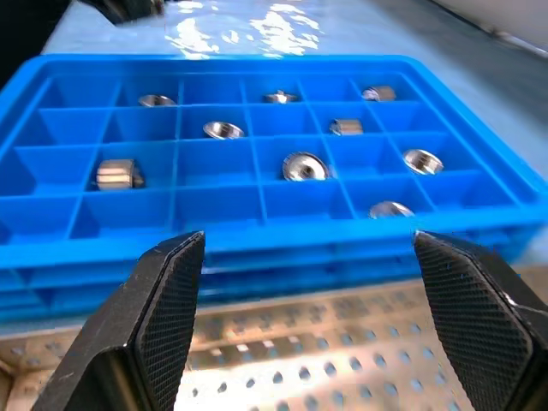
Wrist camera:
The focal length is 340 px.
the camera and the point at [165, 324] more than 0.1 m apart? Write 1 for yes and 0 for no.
0

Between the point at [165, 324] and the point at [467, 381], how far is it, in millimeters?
68 mm

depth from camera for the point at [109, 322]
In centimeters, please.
6.2 cm

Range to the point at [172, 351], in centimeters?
7.2 cm

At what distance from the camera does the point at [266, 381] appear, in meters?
0.174 m

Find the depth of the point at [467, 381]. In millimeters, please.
75 mm

